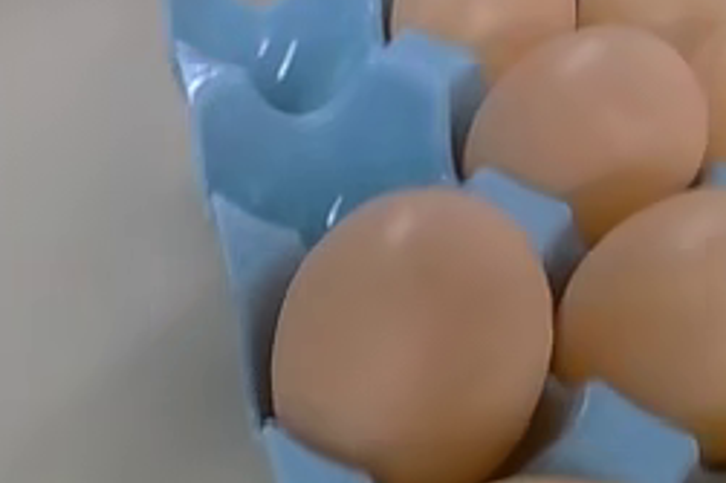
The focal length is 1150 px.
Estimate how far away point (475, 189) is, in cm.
21.3
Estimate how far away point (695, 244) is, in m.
0.187
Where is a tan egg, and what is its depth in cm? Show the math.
Location: (597, 120)
Opposite edges: (506, 73), (692, 179)
Size in pixels = sqrt((692 - 506)^2 + (179 - 73)^2) = 214 px
Real size ≈ 4.1 cm
Distance = focal length * real size / size in pixels = 1150 * 4.1 / 214 = 22.0 cm
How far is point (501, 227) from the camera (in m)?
0.178
